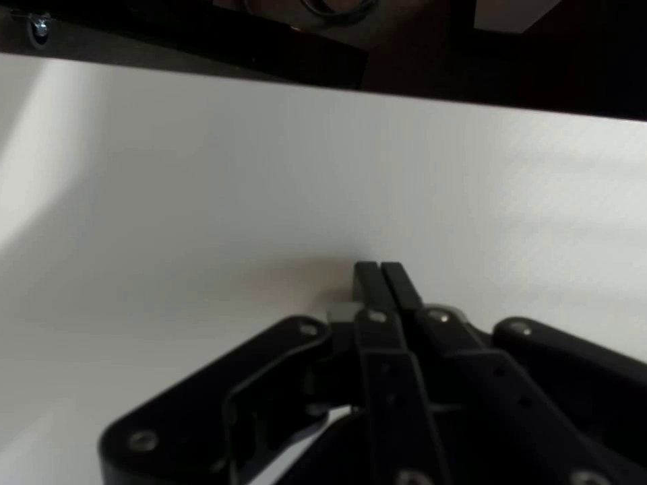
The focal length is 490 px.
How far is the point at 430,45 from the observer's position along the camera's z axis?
93.1cm

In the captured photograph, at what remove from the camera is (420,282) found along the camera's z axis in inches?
7.07

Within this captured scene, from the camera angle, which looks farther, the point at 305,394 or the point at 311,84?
the point at 311,84

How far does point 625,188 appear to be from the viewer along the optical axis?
0.613 ft

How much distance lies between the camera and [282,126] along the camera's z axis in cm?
17.6

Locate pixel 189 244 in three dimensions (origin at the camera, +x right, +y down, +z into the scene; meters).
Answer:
(-0.047, 0.001, 0.172)

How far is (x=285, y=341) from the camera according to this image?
11.4cm

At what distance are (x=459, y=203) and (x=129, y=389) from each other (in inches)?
5.29

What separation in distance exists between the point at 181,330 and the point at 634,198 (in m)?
0.169

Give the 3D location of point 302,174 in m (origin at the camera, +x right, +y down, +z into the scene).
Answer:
(-0.008, -0.024, 0.176)

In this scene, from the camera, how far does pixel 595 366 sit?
0.109m

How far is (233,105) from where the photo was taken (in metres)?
0.174

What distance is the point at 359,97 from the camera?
0.586 ft

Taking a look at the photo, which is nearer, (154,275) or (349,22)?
(154,275)

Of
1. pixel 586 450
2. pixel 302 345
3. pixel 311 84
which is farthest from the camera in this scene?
pixel 311 84

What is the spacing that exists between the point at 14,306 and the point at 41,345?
16mm

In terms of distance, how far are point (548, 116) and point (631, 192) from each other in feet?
0.134

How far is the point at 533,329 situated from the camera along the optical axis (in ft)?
0.402

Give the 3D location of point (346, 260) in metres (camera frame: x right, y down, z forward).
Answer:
(0.008, 0.006, 0.177)

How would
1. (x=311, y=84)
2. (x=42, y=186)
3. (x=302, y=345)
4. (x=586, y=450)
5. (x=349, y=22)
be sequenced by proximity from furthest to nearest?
(x=349, y=22)
(x=311, y=84)
(x=42, y=186)
(x=302, y=345)
(x=586, y=450)

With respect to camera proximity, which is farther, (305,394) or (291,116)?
(291,116)

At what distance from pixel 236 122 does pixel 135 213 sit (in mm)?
48

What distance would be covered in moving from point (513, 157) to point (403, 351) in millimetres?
107
